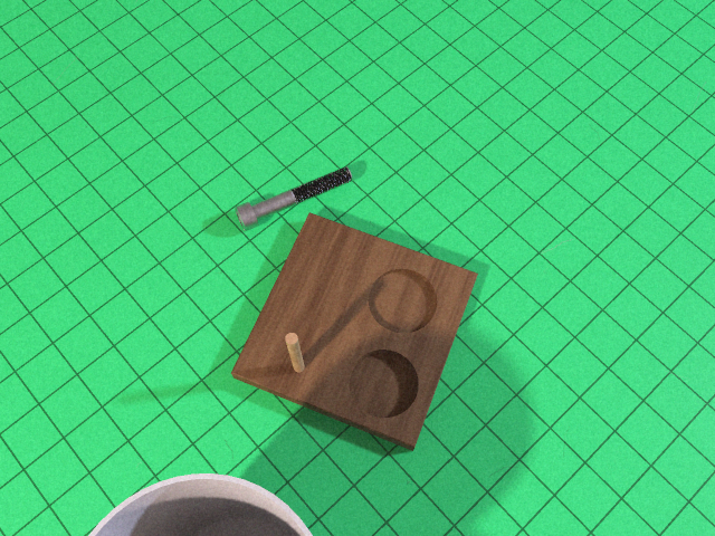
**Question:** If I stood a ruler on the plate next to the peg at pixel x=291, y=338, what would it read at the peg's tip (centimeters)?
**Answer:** 3.9 cm

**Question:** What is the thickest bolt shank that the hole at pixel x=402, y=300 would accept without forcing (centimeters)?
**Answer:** 3.0 cm

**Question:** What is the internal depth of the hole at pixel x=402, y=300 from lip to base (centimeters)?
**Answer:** 0.3 cm

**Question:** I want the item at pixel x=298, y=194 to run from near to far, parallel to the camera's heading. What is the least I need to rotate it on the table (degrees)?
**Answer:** 63°

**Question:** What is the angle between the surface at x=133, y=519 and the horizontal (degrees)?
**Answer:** 89°

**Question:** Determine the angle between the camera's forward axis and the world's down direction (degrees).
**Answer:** 24°

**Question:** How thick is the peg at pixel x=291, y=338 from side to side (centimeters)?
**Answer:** 0.5 cm

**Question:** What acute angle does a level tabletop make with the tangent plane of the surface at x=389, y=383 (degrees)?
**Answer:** 0°

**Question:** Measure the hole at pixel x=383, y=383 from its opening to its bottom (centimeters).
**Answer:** 0.6 cm

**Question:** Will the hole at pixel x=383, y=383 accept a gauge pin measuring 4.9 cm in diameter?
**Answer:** no

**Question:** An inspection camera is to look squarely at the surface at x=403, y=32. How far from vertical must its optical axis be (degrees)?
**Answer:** 0°

